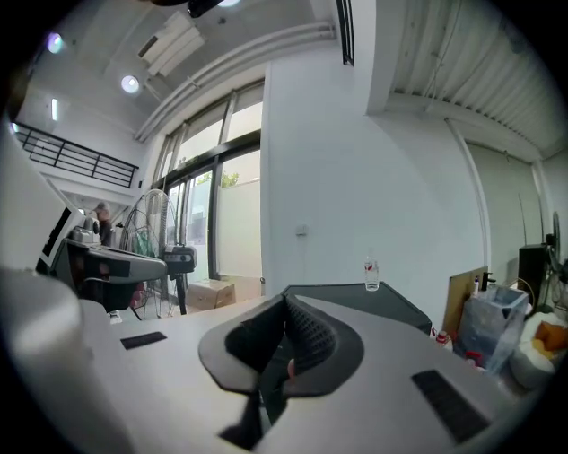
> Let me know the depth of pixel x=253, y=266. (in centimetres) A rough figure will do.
Roughly 163 centimetres.
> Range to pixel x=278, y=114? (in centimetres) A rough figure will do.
About 145 centimetres.
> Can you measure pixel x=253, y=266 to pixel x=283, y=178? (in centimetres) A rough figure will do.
roughly 109 centimetres
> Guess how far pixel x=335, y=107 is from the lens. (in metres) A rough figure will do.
1.20 metres or so.
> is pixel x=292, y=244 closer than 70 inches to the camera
Yes
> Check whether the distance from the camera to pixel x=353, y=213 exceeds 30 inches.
Yes
